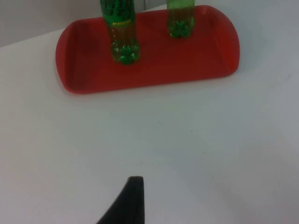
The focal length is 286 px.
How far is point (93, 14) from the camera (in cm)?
73.3
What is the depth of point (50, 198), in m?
0.431
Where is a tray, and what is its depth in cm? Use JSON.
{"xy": [154, 61], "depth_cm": 61.6}
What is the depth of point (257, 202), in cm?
40.8
